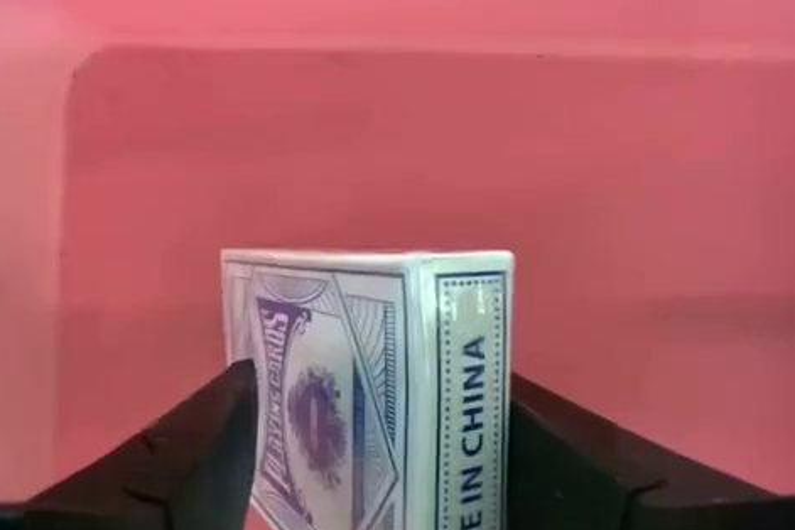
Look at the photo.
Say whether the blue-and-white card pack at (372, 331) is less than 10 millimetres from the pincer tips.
no
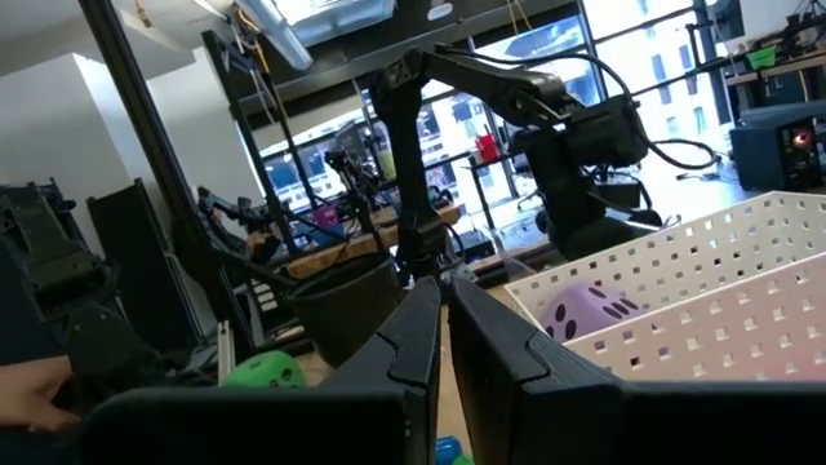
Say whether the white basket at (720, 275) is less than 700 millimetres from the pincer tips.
yes
